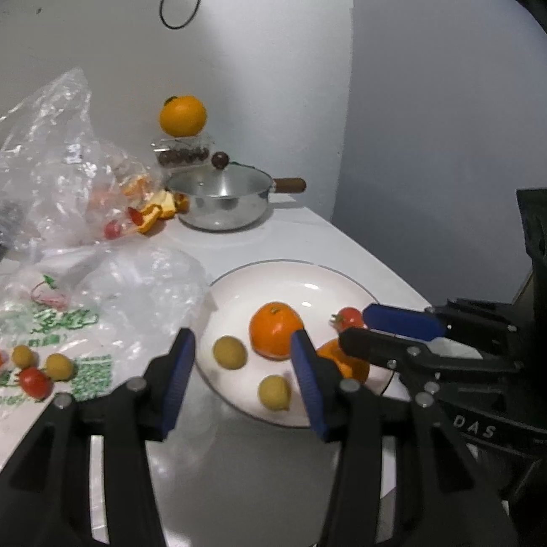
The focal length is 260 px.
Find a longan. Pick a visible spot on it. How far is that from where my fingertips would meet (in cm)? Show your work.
Where the fingertips would meet: at (239, 339), depth ≈ 13.1 cm
Longan: at (229, 352), depth ≈ 18.9 cm
Forward = object depth − fingertip depth = 18.9 − 13.1 = 5.8 cm
Right of the fingertips ≈ -0.8 cm
Down from the fingertips ≈ 2.7 cm
Total distance = √(forward² + right² + down²) = √(5.8² + (-0.8)² + 2.7²) = 6.4 cm
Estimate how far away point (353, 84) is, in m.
0.41
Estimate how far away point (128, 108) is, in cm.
46.5
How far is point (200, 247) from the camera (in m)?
0.35
